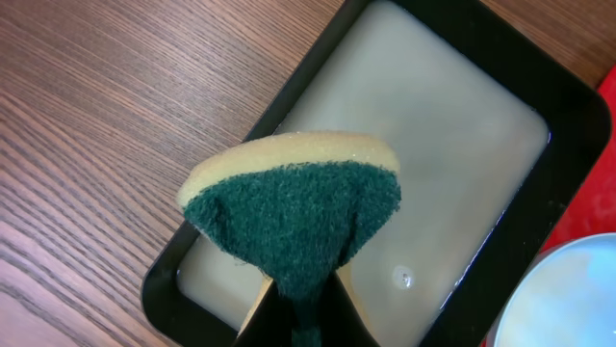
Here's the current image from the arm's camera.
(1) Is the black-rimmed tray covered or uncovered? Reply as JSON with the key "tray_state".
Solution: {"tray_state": "uncovered"}
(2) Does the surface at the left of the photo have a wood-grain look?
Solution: Yes, the surface on the left has a brown wood-grain look.
(3) Determine the distance from the green-faced sponge located at (x=294, y=206) to the murky basin located at (x=165, y=290). Tell me briefly.
Solution: That's roughly 159 millimetres.
(4) Let me check the distance from the point at (x=356, y=57) to the point at (x=437, y=306). Tell me briefly.
Solution: Just about 187 millimetres.
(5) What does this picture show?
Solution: A green and cream sponge-like item is held over a black-rimmed tray with a pale, cloudy interior on a brown wood-grain surface, with a red item and a pale blue round item at the right edge.
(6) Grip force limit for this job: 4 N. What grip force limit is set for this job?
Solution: 4 N
